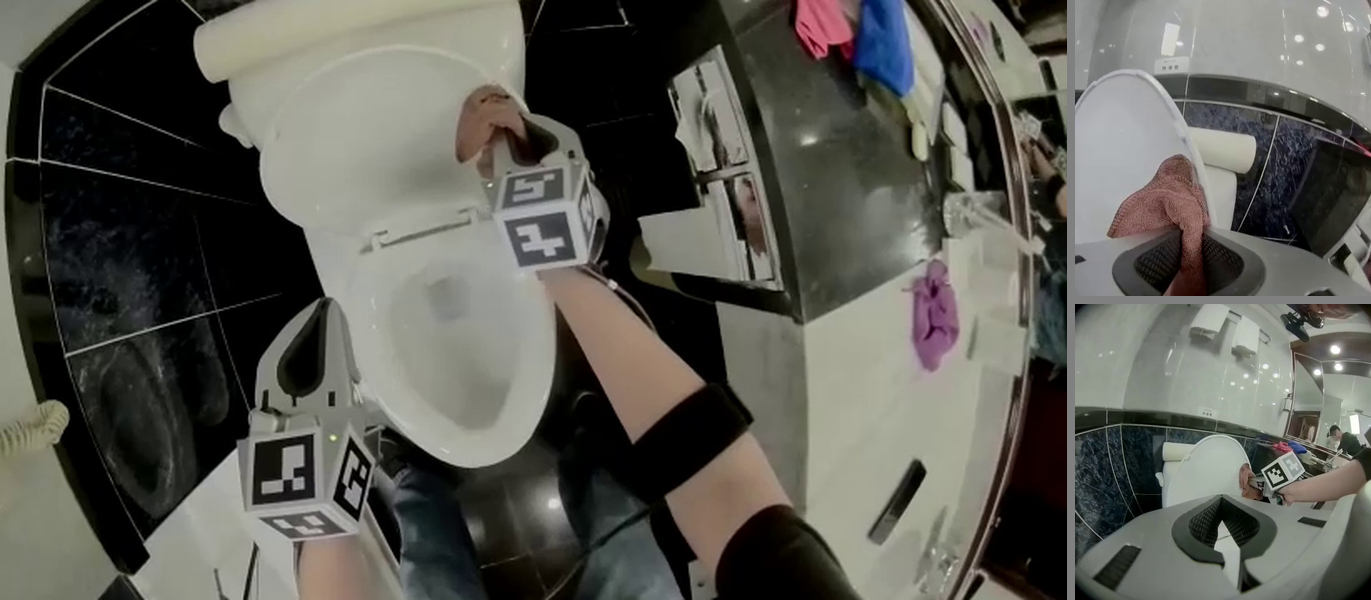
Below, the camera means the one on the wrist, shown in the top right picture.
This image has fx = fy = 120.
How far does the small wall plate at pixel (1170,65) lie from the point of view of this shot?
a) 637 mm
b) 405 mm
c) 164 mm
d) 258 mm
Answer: d
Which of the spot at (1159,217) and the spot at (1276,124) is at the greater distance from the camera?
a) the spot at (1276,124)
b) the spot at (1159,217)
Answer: a
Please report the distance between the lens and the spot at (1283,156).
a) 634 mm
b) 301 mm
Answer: b
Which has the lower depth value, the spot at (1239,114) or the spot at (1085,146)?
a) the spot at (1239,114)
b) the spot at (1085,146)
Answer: b
